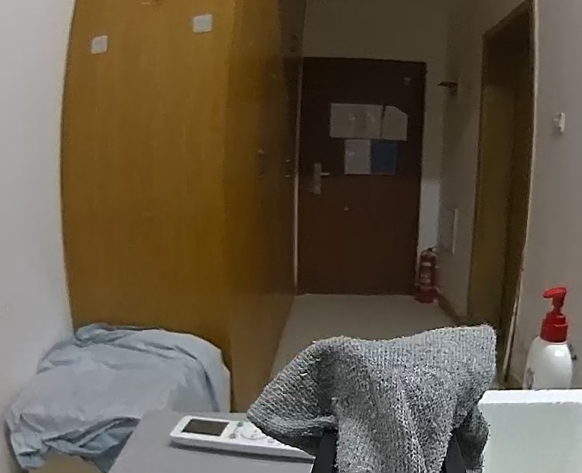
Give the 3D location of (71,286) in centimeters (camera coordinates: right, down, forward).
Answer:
(-78.0, 14.1, 150.3)

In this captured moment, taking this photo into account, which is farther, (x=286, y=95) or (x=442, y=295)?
(x=442, y=295)

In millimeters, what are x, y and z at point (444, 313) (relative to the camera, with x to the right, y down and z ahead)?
(1184, 585, 3420)

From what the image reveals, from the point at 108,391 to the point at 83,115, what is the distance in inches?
34.72

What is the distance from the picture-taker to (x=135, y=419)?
1012 mm

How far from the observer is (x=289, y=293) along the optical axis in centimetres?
352.8

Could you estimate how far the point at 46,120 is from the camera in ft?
4.362

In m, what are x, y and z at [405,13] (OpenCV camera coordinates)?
(0.889, -1.995, 3.662)

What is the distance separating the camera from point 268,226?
2.448 metres

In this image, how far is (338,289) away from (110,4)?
312.8 cm

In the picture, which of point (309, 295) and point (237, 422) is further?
point (309, 295)

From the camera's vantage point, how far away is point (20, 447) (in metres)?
0.972

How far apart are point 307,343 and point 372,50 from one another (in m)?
2.516

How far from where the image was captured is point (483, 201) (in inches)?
107.23

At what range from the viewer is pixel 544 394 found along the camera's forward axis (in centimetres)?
25.3

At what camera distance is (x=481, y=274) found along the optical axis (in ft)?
9.068

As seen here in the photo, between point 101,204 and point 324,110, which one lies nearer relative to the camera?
point 101,204

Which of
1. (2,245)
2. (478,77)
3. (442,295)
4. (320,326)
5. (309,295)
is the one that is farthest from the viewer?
(309,295)

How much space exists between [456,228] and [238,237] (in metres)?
2.092

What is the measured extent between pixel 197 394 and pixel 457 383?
1271 mm

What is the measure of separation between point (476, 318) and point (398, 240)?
1259mm

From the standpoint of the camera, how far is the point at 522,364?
1.960m

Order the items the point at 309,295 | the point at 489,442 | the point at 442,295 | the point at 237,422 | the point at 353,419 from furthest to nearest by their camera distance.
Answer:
the point at 309,295
the point at 442,295
the point at 237,422
the point at 489,442
the point at 353,419
